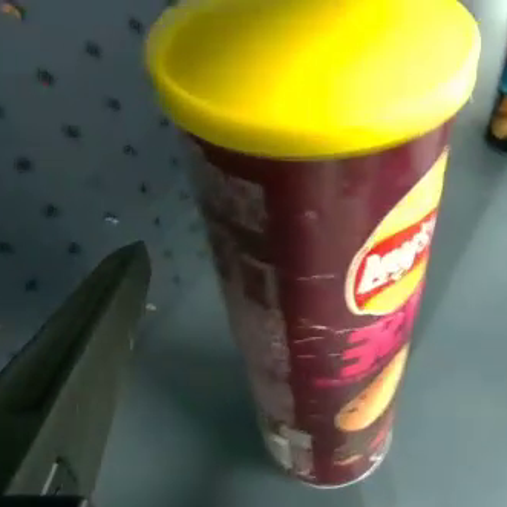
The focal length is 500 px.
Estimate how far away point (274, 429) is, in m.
0.211
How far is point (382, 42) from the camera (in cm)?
10.2
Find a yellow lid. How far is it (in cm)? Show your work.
Pixel: (297, 78)
Opposite edges: (153, 78), (474, 78)
Size in pixels = 474 − 153 = 321 px
Actual size ≈ 6.4 cm
Distance = focal length × actual size / size in pixels = 500 × 6.4 / 321 = 10.0 cm
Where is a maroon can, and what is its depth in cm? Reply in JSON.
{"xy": [320, 224], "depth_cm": 10.8}
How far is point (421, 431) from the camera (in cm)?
26.5
